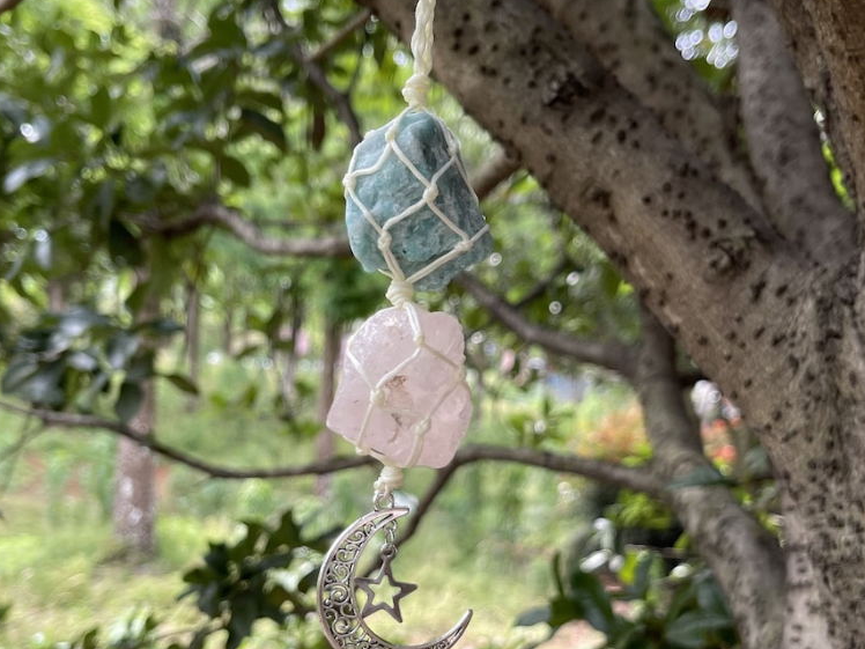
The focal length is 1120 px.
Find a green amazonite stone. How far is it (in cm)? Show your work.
Position in the image: (414, 200)
Edge pixels: (389, 124), (442, 286)
Size in the image = √((442 - 389)² + (286 - 124)²) = 170 px
Actual size ≈ 4.1 cm
Depth = focal length × actual size / size in the image = 1120 × 4.1 / 170 = 27.0 cm
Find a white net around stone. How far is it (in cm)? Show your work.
Position in the image: (404, 388)
Edge pixels: (397, 467), (412, 303)
Size in the image = √((412 - 397)² + (467 - 303)²) = 165 px
Actual size ≈ 4.2 cm
Depth = focal length × actual size / size in the image = 1120 × 4.2 / 165 = 28.5 cm
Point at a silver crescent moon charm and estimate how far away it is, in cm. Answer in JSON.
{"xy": [349, 611], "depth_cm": 29.4}
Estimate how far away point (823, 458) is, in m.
0.32
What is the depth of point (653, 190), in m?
0.33
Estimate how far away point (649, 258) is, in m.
0.33
